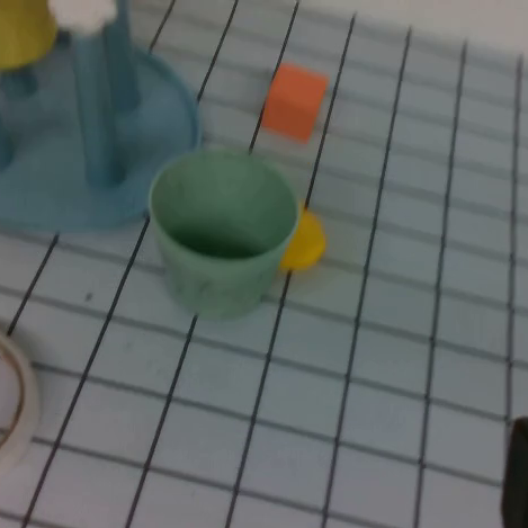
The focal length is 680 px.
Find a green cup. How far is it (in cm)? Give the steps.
Location: (223, 208)
Edge pixels: (208, 151), (250, 309)
Apparent size = sqrt((250 - 208)^2 + (309 - 151)^2) = 163 px
True size ≈ 9.0 cm
Depth = focal length * true size / apparent size = 680 * 9.0 / 163 = 37.5 cm
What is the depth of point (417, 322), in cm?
40.5
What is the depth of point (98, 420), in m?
0.349
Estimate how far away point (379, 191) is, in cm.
45.1
